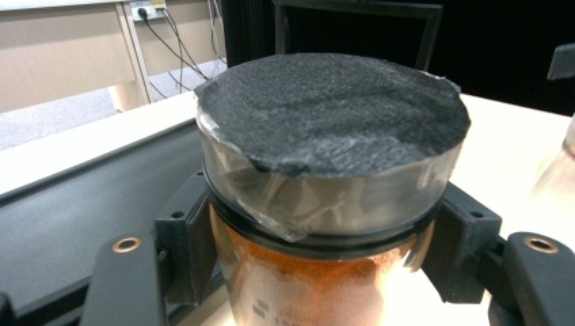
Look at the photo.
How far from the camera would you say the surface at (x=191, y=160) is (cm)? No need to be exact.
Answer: About 30 cm.
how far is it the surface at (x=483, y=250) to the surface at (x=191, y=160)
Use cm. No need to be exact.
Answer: About 28 cm.
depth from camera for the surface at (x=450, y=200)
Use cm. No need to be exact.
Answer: About 8 cm.
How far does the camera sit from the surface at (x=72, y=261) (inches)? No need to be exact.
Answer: About 8 in.
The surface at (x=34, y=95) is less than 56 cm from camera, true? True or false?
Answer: False.
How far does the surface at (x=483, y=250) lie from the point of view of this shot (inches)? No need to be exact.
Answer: About 3 in.
